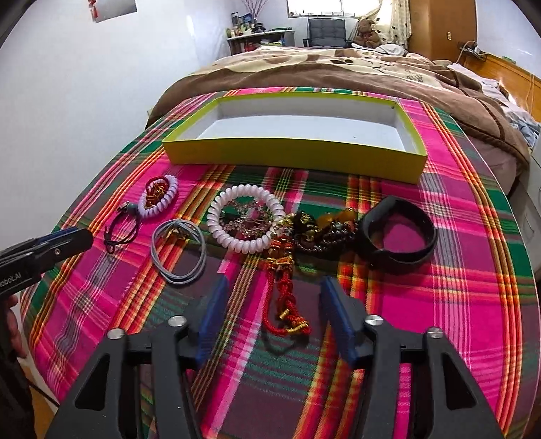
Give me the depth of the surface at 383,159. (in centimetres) 16.7 centimetres
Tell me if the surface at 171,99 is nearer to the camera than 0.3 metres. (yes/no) no
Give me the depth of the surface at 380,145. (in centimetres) 21.9 centimetres
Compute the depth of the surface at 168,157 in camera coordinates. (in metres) 0.240 metres
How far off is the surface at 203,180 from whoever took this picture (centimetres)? 21.4 centimetres
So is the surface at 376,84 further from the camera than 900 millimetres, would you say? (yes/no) no
